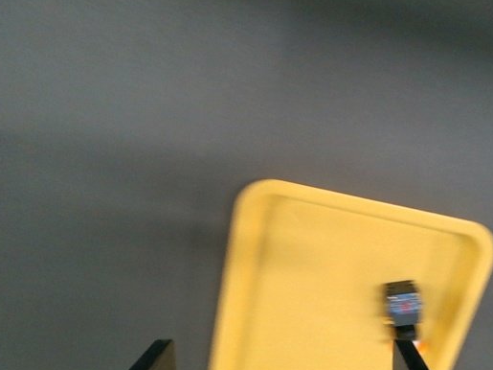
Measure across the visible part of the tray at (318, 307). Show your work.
Real span ≈ 26.8 cm
Edge pixels: (218, 301), (457, 352)
Apparent span = sqrt((457 - 218)^2 + (352 - 301)^2) = 244 px
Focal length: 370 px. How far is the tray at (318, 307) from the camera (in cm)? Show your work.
Distance from the camera = focal length * real span / apparent span = 370 * 26.8 / 244 = 40.6 cm
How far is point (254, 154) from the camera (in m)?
0.380
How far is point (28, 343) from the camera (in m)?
0.462
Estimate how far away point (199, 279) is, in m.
0.425
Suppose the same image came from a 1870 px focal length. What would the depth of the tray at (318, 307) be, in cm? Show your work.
Distance from the camera = focal length * real span / apparent span = 1870 * 26.8 / 244 = 205.4 cm
